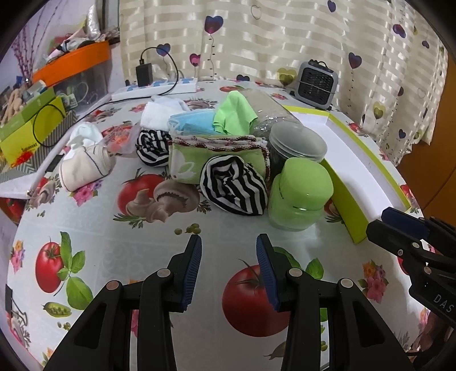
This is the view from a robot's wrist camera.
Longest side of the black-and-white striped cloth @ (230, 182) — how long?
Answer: About 75 mm
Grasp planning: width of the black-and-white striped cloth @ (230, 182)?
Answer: About 52 mm
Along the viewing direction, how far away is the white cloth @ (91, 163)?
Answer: About 170 mm
